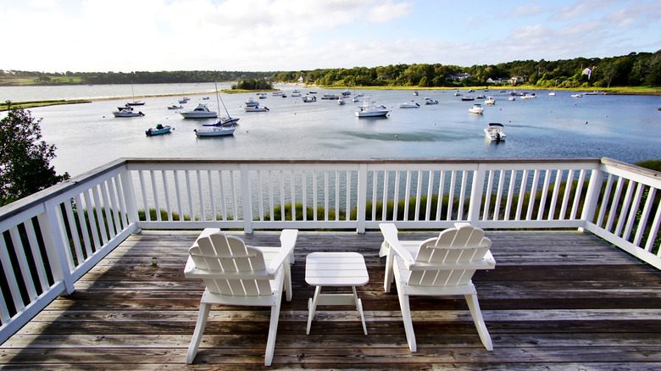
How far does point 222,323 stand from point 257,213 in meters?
8.23

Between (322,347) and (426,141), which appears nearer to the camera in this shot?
(322,347)

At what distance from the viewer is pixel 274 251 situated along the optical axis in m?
2.52

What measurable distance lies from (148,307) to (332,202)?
406 inches

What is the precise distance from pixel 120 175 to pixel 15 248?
1.57 meters

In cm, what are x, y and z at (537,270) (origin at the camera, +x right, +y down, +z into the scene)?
(195, 80, 307)

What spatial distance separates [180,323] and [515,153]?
2437 cm

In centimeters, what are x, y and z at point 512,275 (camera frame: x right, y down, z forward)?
(166, 82, 298)

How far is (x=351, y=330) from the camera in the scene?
225 centimetres

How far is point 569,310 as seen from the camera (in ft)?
8.15

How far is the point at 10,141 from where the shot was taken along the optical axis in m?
10.6

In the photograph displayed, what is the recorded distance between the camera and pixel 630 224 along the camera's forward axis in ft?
10.8

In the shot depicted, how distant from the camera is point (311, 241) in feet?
12.0

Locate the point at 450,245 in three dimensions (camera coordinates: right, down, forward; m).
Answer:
(0.75, 0.37, 2.04)

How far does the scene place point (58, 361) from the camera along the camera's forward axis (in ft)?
6.52

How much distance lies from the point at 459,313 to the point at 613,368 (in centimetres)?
88

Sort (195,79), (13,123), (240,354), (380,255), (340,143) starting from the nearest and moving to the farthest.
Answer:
1. (240,354)
2. (380,255)
3. (13,123)
4. (340,143)
5. (195,79)

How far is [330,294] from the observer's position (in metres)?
2.49

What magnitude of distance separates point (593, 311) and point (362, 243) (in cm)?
201

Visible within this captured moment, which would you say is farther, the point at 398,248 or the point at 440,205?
the point at 440,205

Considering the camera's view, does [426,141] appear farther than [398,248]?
Yes

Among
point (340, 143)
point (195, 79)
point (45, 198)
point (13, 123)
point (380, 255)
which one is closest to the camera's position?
point (45, 198)

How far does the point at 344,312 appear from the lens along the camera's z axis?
2.45 m
